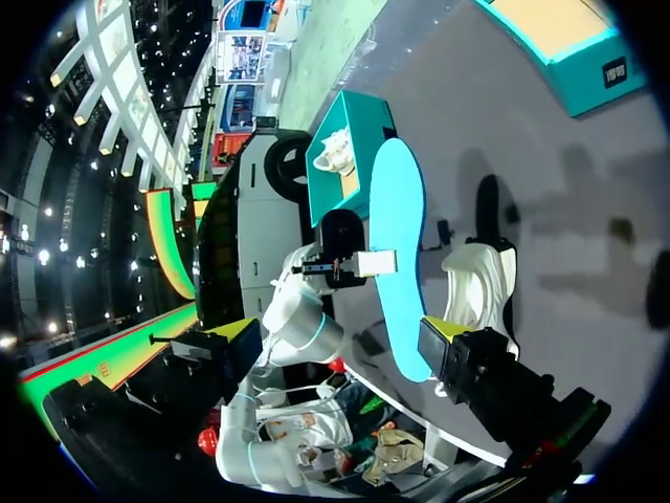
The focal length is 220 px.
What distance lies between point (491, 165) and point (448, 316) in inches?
10.17

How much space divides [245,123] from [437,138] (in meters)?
7.597

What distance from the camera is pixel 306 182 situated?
115.96 inches

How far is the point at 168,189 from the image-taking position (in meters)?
5.241

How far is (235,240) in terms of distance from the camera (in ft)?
8.324

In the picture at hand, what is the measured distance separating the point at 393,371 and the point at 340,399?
0.775 metres

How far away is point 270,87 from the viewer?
5070 mm

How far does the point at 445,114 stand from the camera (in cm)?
36.2

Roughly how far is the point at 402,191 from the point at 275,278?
2570 mm

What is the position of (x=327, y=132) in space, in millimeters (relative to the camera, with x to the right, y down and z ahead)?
(-43, -357, 668)

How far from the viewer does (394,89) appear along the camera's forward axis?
49.3 centimetres

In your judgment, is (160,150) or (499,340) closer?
(499,340)

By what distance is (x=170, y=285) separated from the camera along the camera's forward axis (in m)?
5.375

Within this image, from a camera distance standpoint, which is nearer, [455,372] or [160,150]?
[455,372]

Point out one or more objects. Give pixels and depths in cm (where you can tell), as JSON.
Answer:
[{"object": "insole", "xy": [403, 261], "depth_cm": 20.0}, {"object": "shoe", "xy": [476, 278]}]

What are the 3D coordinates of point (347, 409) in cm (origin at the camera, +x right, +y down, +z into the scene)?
(4.1, 100.1, 104.7)

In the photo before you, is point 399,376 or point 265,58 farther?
point 265,58

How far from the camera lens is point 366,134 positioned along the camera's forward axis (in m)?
0.475
